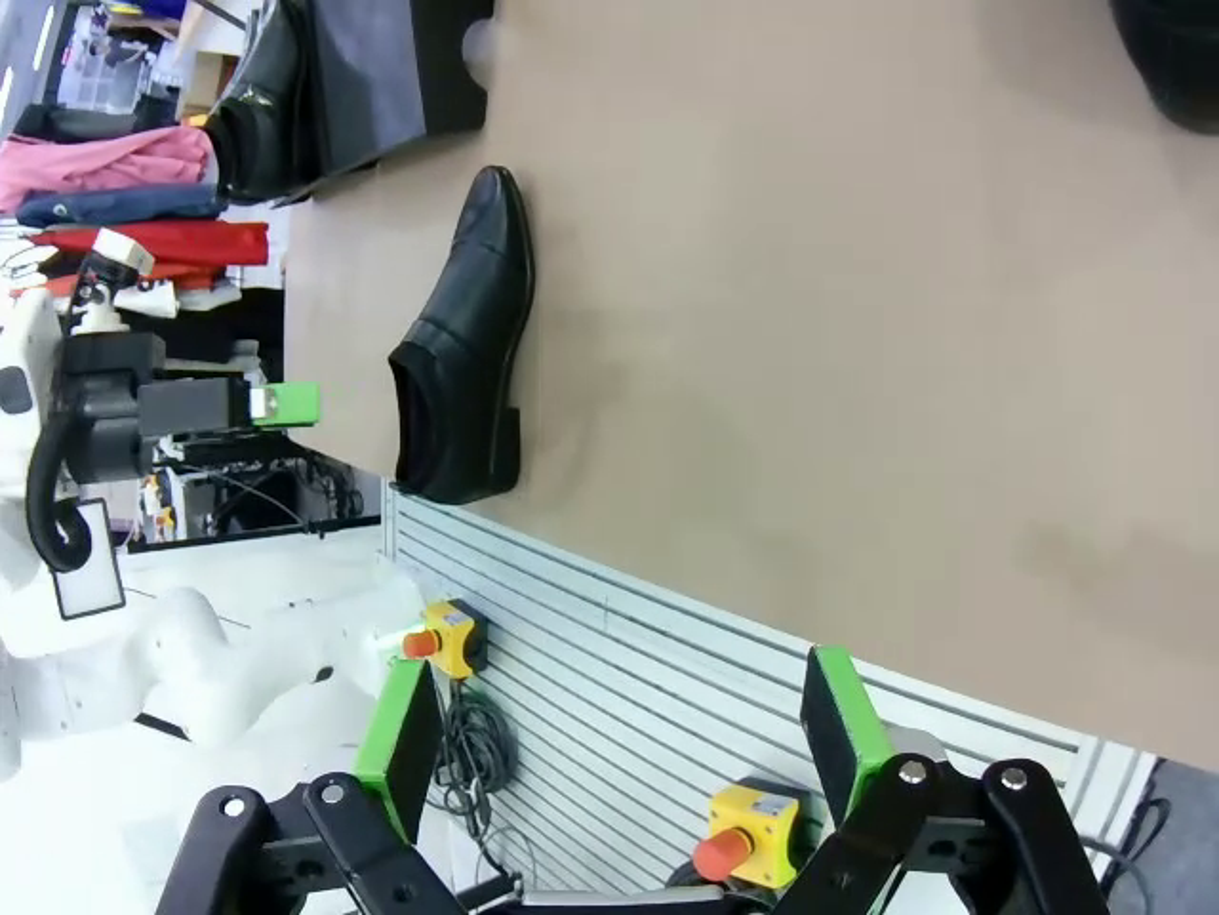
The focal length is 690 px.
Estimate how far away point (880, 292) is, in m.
0.335
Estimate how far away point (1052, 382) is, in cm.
27.6
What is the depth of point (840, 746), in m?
0.110
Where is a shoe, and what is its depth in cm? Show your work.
Pixel: (459, 427)
Edges: (410, 330), (520, 339)
Size in pixels = √((520 − 410)² + (339 − 330)²) = 110 px
Actual size ≈ 8.6 cm
Distance = focal length × actual size / size in pixels = 690 × 8.6 / 110 = 53.9 cm
